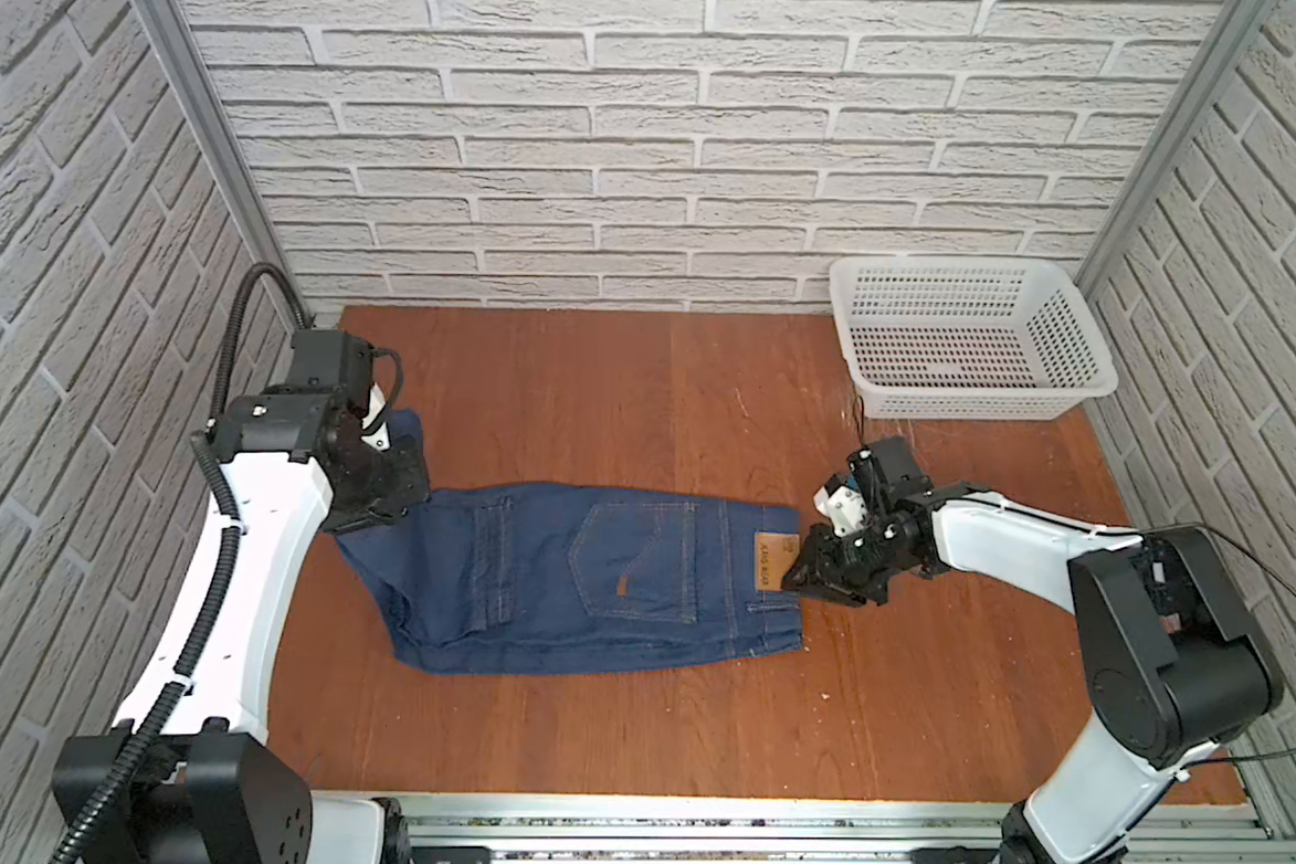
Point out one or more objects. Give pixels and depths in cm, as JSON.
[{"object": "white plastic laundry basket", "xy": [928, 338], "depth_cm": 123.0}]
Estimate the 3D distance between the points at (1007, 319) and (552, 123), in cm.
75.3
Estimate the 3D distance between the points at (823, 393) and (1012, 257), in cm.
36.5
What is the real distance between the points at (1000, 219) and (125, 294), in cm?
111.4
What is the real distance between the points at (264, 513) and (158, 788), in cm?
15.9
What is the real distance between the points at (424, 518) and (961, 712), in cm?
65.7
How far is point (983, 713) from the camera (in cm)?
87.1
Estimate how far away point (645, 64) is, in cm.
96.5
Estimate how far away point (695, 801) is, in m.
0.817
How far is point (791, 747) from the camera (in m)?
0.847
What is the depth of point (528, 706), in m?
0.876
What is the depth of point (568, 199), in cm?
111.8
